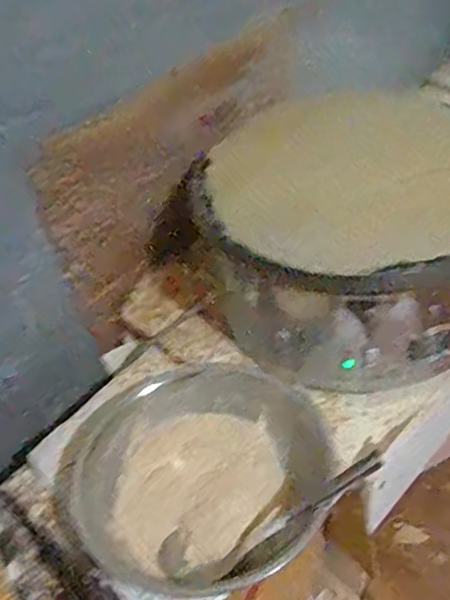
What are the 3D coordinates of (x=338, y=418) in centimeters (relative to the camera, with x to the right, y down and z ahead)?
(19.3, 20.2, 105.1)

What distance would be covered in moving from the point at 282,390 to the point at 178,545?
0.991 feet

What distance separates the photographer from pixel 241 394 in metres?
1.071

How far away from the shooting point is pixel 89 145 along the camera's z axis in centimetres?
111.2

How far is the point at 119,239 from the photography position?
1.254 metres

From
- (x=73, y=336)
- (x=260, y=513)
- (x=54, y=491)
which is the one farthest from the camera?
(x=73, y=336)

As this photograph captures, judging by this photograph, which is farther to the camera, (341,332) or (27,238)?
(27,238)

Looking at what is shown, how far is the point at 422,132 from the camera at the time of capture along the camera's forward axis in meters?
1.370

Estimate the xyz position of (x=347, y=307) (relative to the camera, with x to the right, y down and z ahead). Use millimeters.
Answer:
(190, 13, 972)

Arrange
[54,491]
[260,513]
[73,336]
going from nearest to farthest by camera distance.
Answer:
[260,513], [54,491], [73,336]

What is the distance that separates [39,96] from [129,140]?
19.5 centimetres

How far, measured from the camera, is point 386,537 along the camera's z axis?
59.64 inches

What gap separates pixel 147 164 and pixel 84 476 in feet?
1.909

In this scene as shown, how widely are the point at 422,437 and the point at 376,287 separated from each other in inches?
16.40

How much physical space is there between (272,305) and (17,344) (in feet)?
1.703

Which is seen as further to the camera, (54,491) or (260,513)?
(54,491)

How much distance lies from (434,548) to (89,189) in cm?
112.0

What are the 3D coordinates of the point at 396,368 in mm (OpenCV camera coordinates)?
(288, 116, 1044)

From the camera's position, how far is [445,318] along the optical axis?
960 millimetres

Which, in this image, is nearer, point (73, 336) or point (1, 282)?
point (1, 282)

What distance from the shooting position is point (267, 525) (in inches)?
35.22

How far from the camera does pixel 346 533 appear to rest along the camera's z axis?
3.685ft

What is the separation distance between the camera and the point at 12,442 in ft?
4.209
